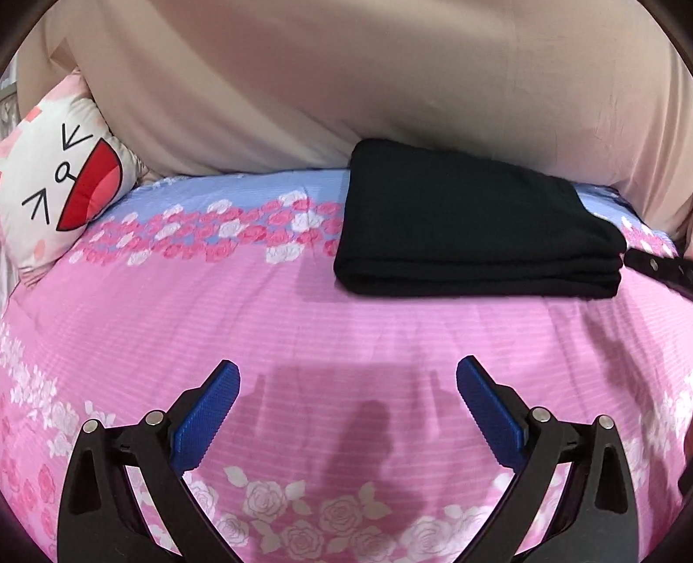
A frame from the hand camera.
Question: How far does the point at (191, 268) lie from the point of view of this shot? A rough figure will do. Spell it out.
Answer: Twenty-seven centimetres

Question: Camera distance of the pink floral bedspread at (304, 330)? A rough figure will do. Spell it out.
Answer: Twenty-two centimetres

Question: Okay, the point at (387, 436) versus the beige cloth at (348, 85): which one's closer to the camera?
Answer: The point at (387, 436)

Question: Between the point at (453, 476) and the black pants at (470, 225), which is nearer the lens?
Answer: The point at (453, 476)

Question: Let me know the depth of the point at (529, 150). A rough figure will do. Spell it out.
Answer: Twenty-nine centimetres

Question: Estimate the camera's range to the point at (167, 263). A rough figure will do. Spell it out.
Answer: Twenty-eight centimetres

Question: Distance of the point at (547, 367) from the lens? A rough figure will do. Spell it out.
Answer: Fifteen centimetres

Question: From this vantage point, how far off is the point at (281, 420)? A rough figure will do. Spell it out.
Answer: Fifteen centimetres

